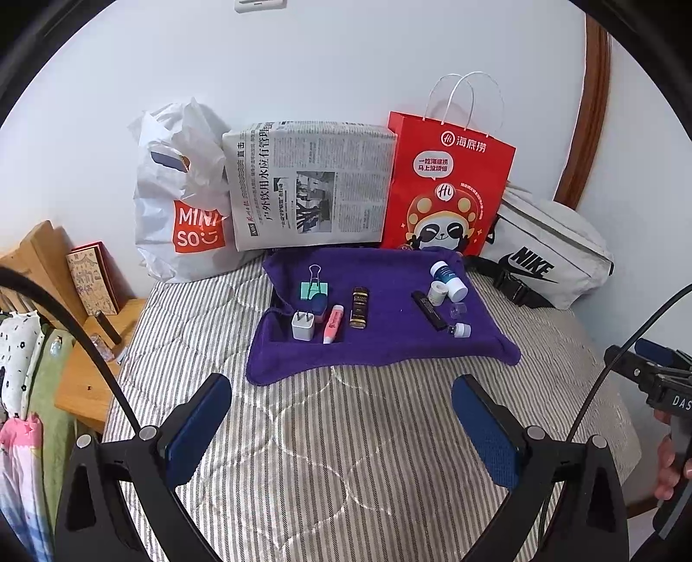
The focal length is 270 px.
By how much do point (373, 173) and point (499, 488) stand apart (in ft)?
1.589

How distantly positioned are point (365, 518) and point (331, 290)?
0.333 meters

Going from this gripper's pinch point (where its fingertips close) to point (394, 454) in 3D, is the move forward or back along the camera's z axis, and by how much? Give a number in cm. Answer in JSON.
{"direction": "forward", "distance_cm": 12.8}

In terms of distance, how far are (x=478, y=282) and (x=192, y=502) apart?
59.1 centimetres

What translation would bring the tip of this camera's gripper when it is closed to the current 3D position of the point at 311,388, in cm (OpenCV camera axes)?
(-3.7, 7.3, 18.2)

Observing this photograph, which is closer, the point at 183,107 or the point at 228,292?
the point at 183,107

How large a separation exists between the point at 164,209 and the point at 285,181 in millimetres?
199

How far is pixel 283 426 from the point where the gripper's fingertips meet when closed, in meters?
0.193

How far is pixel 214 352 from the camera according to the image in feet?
1.107

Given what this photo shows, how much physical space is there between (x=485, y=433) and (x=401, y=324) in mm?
316

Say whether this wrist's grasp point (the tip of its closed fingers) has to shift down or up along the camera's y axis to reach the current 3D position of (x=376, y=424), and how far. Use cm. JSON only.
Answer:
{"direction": "down", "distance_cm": 11.0}

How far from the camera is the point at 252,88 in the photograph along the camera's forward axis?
0.340m

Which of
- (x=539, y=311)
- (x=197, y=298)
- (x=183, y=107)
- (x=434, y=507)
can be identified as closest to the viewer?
(x=434, y=507)

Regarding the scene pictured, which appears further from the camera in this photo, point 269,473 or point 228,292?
point 228,292

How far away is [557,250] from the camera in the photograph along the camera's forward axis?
39.4 cm

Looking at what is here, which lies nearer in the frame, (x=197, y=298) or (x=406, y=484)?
(x=406, y=484)

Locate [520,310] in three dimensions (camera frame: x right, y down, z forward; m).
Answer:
(0.357, 0.020, 0.443)

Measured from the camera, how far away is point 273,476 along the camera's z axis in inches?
9.09

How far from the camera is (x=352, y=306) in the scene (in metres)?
0.403

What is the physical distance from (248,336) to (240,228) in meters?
0.152

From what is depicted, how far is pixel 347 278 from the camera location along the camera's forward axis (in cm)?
45.6

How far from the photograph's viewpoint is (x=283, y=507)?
20.7 centimetres

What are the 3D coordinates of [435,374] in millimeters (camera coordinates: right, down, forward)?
(128, 101, 337)

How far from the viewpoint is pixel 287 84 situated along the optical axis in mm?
345

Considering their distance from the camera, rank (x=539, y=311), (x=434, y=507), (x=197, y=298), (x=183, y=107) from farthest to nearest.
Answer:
(x=539, y=311) → (x=197, y=298) → (x=183, y=107) → (x=434, y=507)

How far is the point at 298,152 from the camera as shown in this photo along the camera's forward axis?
35.8 centimetres

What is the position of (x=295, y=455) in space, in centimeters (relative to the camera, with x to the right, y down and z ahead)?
(-5.0, 16.9, 25.1)
